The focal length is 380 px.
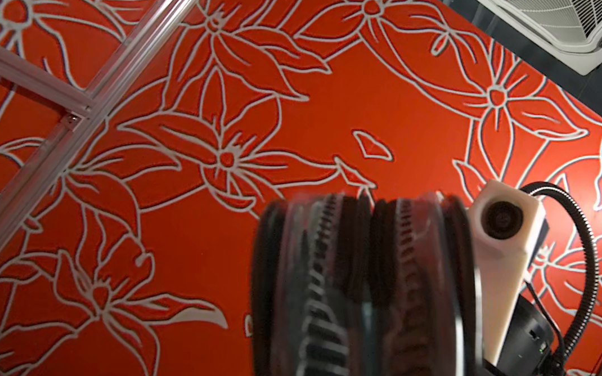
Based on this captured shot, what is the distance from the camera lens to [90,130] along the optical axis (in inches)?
30.86

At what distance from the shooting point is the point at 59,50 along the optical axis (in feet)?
2.248

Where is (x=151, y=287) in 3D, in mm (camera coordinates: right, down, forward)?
(-248, 164, 731)

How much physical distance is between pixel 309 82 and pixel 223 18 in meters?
0.203

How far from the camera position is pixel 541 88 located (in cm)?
66.3

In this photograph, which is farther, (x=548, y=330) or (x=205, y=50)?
(x=205, y=50)

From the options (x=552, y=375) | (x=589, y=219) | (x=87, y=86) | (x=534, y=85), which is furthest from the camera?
(x=87, y=86)

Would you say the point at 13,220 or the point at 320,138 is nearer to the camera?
the point at 320,138

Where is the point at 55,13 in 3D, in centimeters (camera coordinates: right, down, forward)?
(-33.6, -23.1, 64.7)

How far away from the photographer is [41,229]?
30.58 inches

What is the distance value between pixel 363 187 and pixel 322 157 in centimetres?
9.1

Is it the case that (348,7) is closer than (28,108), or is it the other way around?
(28,108)

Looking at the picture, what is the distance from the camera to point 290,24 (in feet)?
2.516

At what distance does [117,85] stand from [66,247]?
281mm

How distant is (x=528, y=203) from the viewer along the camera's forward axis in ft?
0.556

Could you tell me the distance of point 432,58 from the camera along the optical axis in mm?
707

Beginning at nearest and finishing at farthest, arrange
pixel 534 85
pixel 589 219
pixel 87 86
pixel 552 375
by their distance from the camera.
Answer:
1. pixel 552 375
2. pixel 589 219
3. pixel 534 85
4. pixel 87 86

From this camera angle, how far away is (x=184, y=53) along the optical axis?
79.1cm

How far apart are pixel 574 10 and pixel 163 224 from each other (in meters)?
2.153

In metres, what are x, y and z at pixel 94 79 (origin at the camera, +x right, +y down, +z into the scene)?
(-0.342, -0.175, 0.765)

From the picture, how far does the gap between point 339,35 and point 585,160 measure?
529mm

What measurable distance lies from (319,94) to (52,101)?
430 millimetres

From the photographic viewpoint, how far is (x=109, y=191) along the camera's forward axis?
77.0 cm
